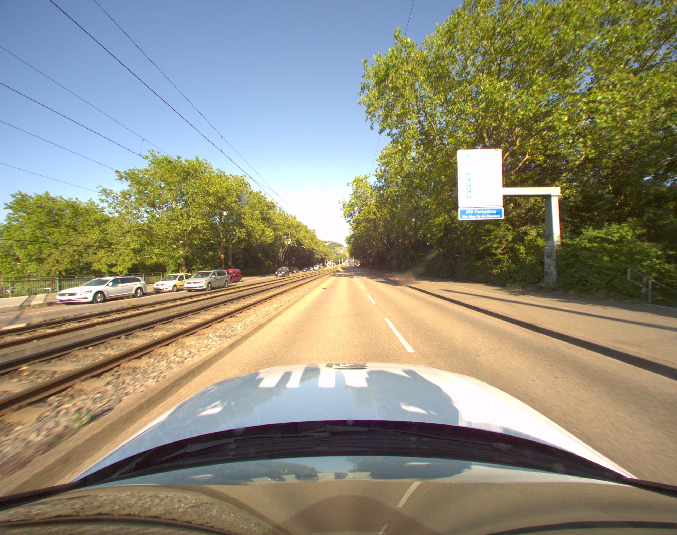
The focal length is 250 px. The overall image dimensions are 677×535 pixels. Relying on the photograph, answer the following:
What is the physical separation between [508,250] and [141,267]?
39403mm

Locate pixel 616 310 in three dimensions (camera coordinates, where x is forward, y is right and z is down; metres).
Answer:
(7.00, 7.55, 1.21)

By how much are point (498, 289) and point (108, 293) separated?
71.4 feet

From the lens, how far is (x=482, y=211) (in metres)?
11.1

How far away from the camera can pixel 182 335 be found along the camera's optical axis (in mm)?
5343

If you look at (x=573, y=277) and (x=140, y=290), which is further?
(x=140, y=290)

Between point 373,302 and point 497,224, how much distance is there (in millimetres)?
8711

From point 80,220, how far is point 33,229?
5613mm

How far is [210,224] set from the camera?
31.0 m

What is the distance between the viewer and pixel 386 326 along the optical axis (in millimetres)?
6353

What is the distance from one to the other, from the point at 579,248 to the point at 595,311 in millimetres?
4351

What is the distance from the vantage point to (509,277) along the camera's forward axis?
1379cm

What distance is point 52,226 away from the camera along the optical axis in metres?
42.0

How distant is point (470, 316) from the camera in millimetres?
7537

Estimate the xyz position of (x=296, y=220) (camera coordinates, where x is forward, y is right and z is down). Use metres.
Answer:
(78.52, -14.44, -13.87)

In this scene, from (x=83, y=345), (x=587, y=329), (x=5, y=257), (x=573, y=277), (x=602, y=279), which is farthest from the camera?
(x=5, y=257)

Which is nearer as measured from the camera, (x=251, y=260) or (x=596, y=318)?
(x=596, y=318)

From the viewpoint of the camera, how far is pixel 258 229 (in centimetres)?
3932

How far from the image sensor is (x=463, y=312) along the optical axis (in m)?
8.20

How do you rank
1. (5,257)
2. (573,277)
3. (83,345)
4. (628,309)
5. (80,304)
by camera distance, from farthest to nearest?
(5,257) > (80,304) > (573,277) > (628,309) > (83,345)

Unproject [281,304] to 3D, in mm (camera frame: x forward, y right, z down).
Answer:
(9358, -2261, 1412)

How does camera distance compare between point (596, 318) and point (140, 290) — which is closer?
point (596, 318)

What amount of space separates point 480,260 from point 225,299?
1626 cm
